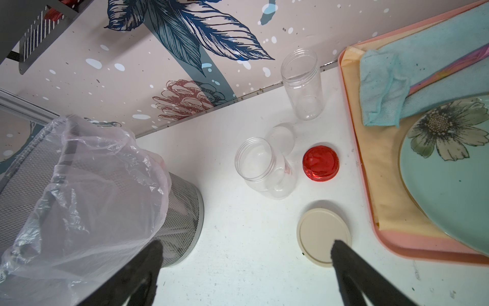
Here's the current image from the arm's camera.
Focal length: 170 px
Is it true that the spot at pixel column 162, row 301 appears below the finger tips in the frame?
Yes
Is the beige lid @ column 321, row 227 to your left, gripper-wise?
No
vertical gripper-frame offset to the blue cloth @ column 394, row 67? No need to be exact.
Up by 8 cm
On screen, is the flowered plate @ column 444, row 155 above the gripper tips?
Yes
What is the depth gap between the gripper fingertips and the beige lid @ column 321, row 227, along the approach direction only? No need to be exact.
14 cm
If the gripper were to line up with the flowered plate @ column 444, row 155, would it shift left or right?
Right
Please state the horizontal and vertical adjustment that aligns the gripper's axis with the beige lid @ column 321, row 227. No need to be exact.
Right by 12 cm; down by 14 cm
